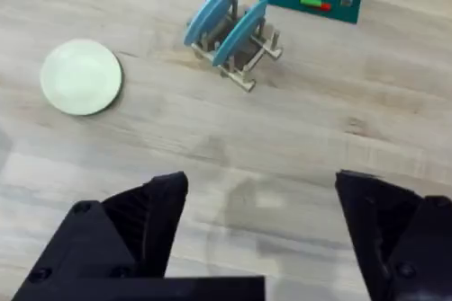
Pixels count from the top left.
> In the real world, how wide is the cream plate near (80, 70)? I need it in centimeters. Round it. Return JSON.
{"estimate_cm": 12}
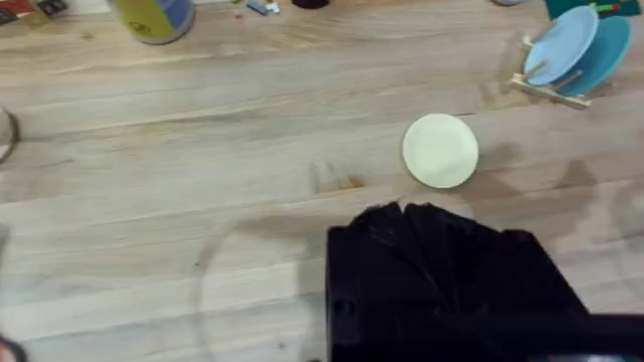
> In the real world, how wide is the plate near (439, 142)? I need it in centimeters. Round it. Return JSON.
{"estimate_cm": 11}
